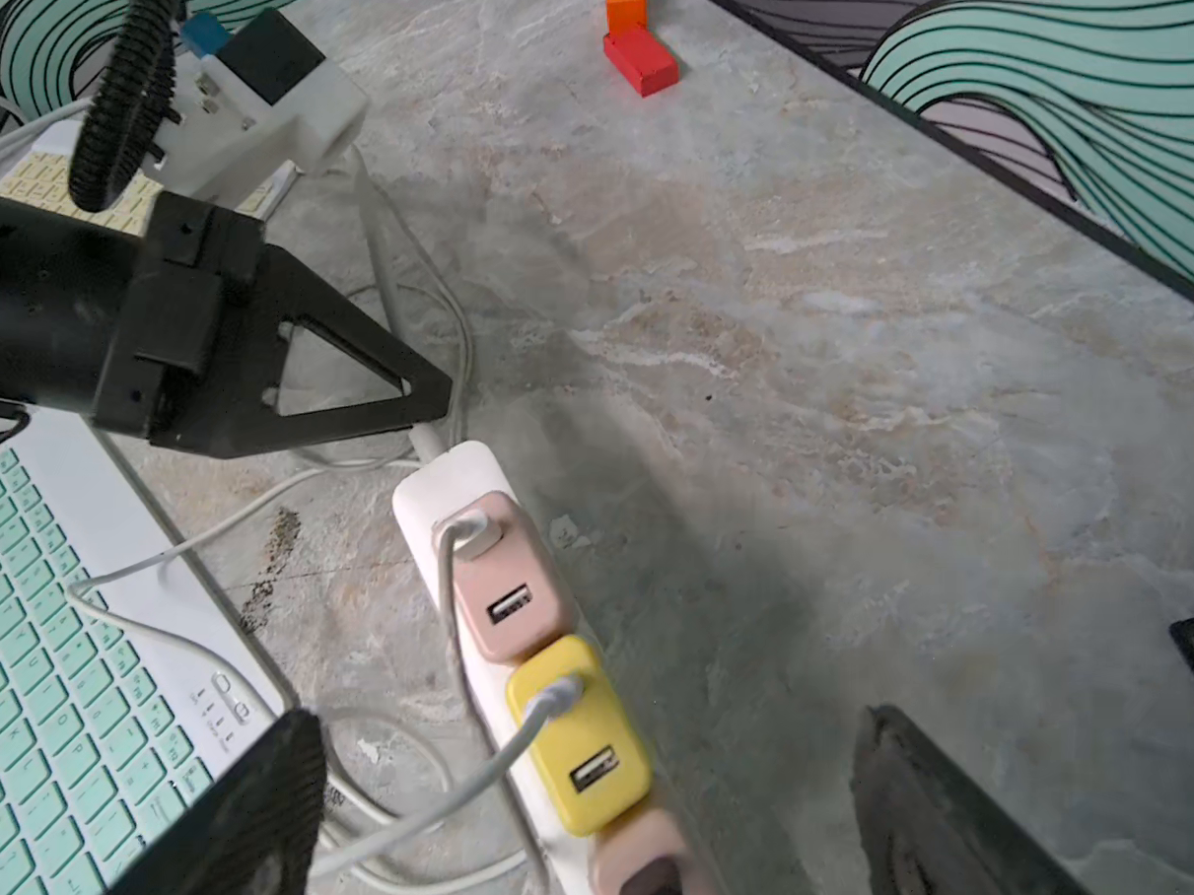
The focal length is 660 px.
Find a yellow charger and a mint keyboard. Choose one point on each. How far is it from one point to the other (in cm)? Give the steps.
Yellow charger: pixel (586, 753), depth ≈ 16.6 cm
Mint keyboard: pixel (39, 765), depth ≈ 27.9 cm
Offset in the image plane ≈ 23.8 cm
Depth offset = 27.9 - 16.6 = 11.3 cm
Distance = sqrt(offset in the image plane^2 + depth offset^2) = sqrt(23.8^2 + 11.3^2) = 26.3 cm
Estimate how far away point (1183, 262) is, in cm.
34.7
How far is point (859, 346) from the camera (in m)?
0.324
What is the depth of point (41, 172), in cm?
52.5
